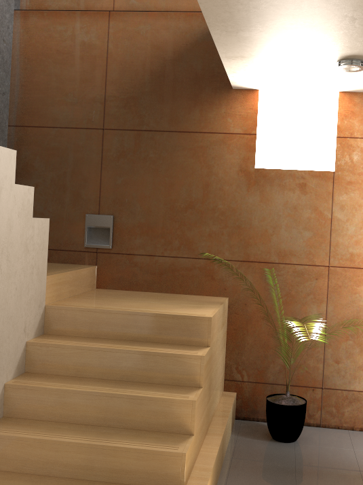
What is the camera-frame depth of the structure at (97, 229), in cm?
477.1
